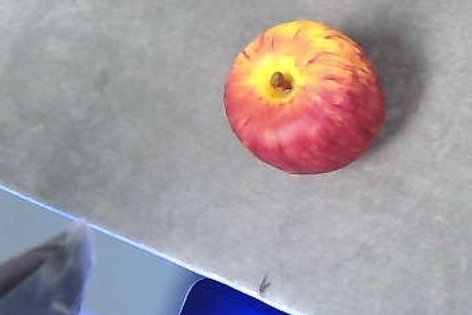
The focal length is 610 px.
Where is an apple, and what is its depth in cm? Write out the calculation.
Location: (302, 96)
Endpoints: (250, 43), (360, 153)
Size in the image = √((360 − 250)² + (153 − 43)²) = 156 px
True size ≈ 7.2 cm
Depth = focal length × true size / size in the image = 610 × 7.2 / 156 = 28.2 cm
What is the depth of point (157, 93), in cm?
36.6
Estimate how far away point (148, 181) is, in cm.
35.5
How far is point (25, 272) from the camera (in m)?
0.09
